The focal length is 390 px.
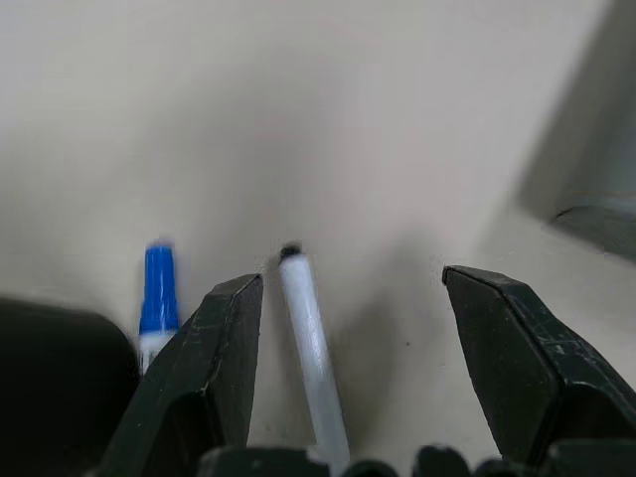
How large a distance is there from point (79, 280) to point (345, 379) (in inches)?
4.16

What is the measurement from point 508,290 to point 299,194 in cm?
7.6

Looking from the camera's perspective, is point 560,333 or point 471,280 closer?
point 560,333

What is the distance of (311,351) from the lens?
0.386ft

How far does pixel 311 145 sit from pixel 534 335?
9.6 centimetres

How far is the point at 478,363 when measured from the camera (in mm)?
87

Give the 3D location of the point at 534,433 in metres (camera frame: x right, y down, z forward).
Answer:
(0.036, 0.032, 0.064)

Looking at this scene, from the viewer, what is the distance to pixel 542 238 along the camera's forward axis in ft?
0.369

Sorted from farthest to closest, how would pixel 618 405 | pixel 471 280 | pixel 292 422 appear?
pixel 292 422
pixel 471 280
pixel 618 405

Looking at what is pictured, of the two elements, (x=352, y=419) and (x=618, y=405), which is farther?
(x=352, y=419)

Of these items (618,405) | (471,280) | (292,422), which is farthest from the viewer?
(292,422)

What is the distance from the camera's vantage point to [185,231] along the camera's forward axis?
0.140m

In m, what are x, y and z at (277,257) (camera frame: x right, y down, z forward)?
(-0.013, 0.006, 0.130)

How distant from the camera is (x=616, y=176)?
11.0cm

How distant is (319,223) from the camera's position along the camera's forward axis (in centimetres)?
12.9

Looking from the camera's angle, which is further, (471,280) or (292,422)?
(292,422)

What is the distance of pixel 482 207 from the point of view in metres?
0.119

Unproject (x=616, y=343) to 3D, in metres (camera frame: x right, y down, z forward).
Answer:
(0.076, 0.027, 0.099)

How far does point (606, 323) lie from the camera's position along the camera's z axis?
10.1cm

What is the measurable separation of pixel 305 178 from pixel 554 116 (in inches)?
3.18

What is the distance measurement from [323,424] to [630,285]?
92mm

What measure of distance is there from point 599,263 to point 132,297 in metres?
0.149

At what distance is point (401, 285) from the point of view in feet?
0.384
